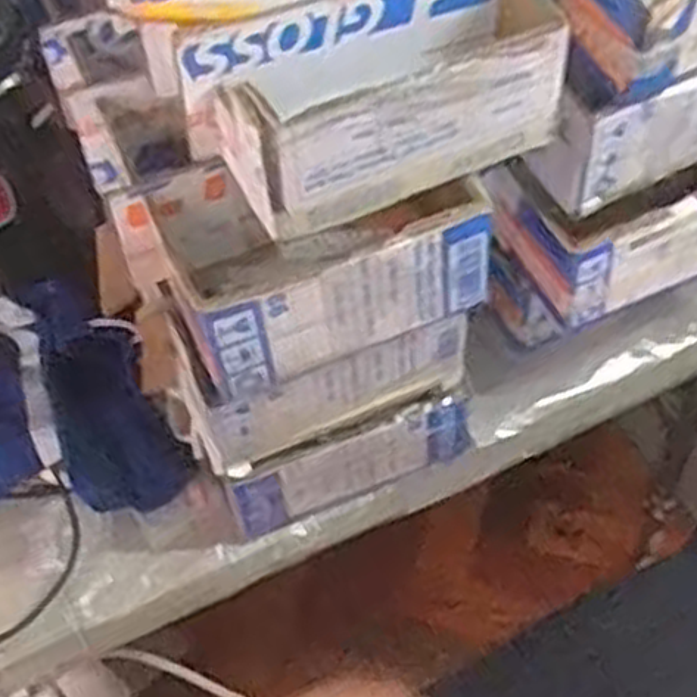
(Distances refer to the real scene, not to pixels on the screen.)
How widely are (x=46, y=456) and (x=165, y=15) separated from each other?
0.995 feet

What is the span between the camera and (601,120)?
1.859 ft

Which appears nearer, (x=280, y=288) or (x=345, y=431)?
(x=280, y=288)

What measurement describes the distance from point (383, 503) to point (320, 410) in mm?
138

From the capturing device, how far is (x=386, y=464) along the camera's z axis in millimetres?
686

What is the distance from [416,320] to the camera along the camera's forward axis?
566 mm

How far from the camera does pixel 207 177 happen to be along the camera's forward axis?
55.5 cm

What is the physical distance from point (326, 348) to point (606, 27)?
218 mm

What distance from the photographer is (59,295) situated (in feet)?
2.349

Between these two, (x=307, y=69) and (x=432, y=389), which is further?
(x=432, y=389)

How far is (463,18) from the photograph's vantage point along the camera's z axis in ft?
1.754

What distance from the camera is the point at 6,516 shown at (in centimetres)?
71.4

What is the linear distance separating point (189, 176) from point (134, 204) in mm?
30

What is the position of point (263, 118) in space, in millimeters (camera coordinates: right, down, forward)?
(-35, -95, 459)

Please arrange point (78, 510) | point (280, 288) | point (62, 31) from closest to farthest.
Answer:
point (280, 288)
point (62, 31)
point (78, 510)

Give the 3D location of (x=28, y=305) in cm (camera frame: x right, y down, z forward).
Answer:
(-20.5, -2.8, 72.6)

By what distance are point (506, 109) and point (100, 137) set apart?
0.768 feet

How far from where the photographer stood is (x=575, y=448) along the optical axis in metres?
1.550

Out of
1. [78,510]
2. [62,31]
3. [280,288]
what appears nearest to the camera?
[280,288]

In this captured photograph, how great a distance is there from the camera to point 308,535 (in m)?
0.702

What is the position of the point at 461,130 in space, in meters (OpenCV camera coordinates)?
(0.053, -0.102, 0.506)

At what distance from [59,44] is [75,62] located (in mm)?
17
